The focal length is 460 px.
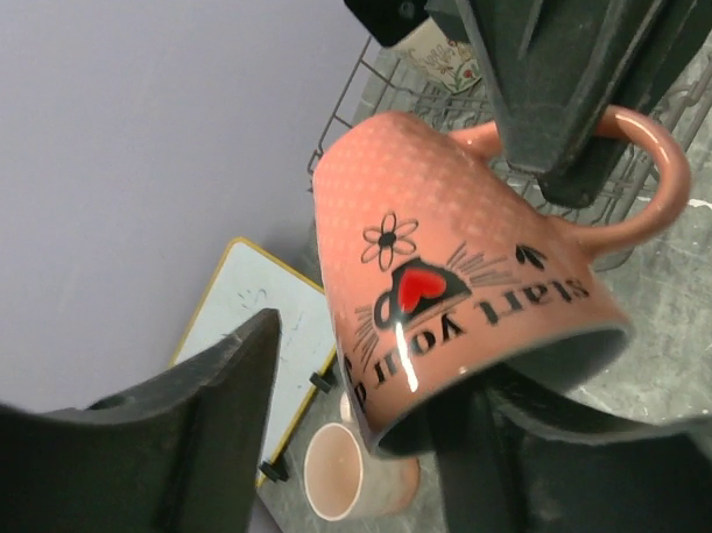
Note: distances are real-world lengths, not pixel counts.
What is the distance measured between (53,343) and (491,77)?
2.160 feet

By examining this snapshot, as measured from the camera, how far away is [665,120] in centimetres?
38.8

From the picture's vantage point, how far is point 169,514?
69mm

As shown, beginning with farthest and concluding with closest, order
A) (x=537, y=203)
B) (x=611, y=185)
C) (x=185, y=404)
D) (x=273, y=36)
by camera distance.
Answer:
1. (x=273, y=36)
2. (x=537, y=203)
3. (x=611, y=185)
4. (x=185, y=404)

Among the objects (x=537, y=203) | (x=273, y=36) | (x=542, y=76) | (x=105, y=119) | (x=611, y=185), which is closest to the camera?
(x=542, y=76)

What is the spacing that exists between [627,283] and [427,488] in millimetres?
273

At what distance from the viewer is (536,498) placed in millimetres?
64

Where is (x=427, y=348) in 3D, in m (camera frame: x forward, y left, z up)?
(0.089, -0.014, -0.016)

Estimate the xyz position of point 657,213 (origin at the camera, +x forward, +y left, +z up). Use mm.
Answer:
(97, -65, 11)

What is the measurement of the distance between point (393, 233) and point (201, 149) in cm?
60.4

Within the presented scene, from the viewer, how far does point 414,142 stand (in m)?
0.124

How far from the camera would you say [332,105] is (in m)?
0.747

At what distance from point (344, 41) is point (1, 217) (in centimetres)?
54.1

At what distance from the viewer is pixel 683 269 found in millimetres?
349

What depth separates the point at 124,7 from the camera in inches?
21.61

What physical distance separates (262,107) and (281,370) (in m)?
0.387

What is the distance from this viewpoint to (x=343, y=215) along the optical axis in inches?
4.82

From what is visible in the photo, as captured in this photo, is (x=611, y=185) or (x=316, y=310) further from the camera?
(x=316, y=310)

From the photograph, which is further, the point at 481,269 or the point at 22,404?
the point at 22,404

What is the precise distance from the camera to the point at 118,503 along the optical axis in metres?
0.056

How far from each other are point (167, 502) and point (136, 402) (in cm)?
1.7

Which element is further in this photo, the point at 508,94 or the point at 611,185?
the point at 611,185

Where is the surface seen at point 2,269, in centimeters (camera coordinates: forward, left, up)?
(54.1, 42.6, -0.3)
